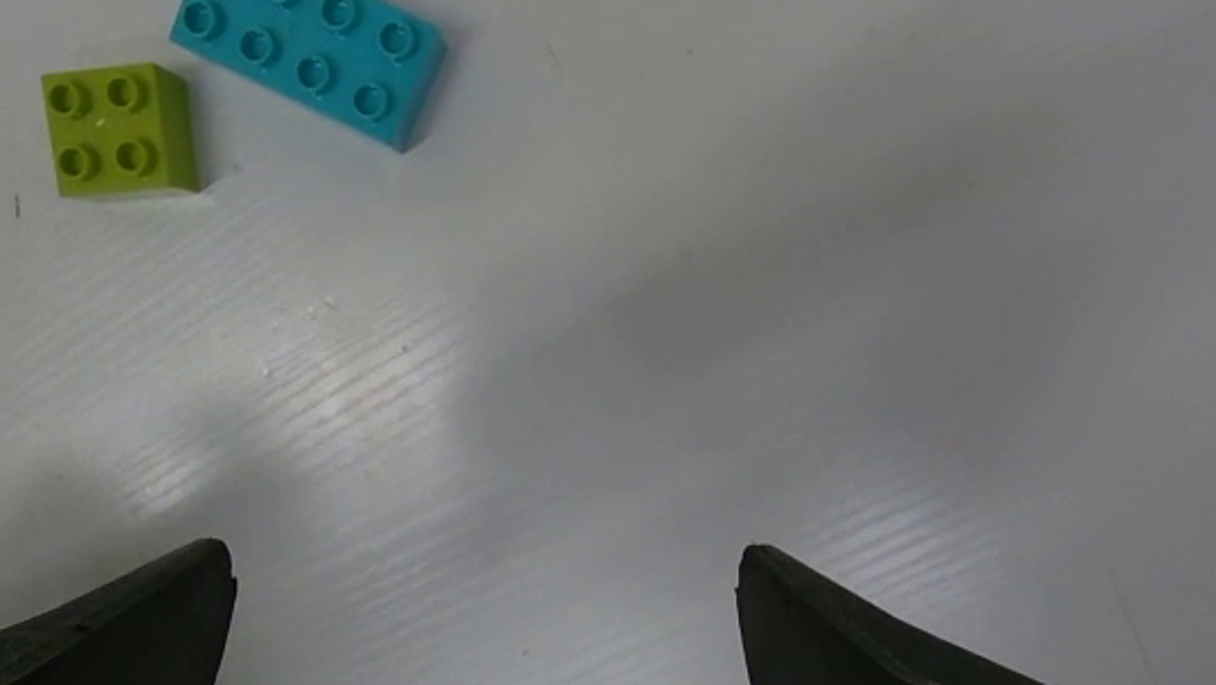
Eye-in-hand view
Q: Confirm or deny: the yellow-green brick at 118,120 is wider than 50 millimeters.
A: no
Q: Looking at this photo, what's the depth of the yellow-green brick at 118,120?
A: 23.1 centimeters
